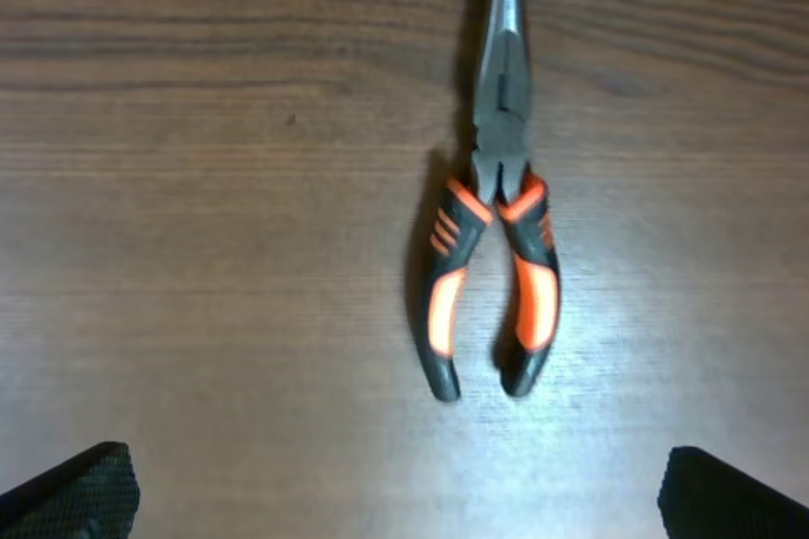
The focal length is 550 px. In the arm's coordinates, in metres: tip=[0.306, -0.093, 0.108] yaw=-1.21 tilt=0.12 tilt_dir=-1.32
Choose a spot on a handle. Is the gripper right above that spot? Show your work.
Handle: at (464, 215)
Spot straight below the gripper: (363, 233)
Offset right in the image: about 0.033 m
Offset up in the image: about 0.011 m
Image right, in the arm's axes = (cos(yaw), sin(yaw)) = (cos(-1.21), sin(-1.21)) = (0.353, -0.936)
Image up, in the arm's axes = (-sin(yaw), cos(yaw)) = (0.936, 0.353)
Move = offset right * image right + offset up * image up = 0.033 * (0.353, -0.936) + 0.011 * (0.936, 0.353) = (0.022, -0.027) m
New position = tip + move = (0.306, -0.093) + (0.022, -0.027) = (0.328, -0.120) m
Distance to move = sqrt(0.022^2 + (-0.027)^2) = 0.035 m
Lined up (within 0.02 m)? 0.035 >= 0.02, so no
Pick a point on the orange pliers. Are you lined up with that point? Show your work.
Orange pliers: at (501, 183)
Spot straight below the gripper: (363, 233)
Offset right in the image: about 0.046 m
Offset up in the image: about 0.021 m
Image right, in the arm's axes = (cos(yaw), sin(yaw)) = (cos(-1.21), sin(-1.21)) = (0.353, -0.936)
Image up, in the arm's axes = (-sin(yaw), cos(yaw)) = (0.936, 0.353)
Move = offset right * image right + offset up * image up = 0.046 * (0.353, -0.936) + 0.021 * (0.936, 0.353) = (0.036, -0.036) m
New position = tip + move = (0.306, -0.093) + (0.036, -0.036) = (0.342, -0.129) m
Distance to move = sqrt(0.036^2 + (-0.036)^2) = 0.051 m
Lined up (within 0.02 m)? 0.051 >= 0.02, so no
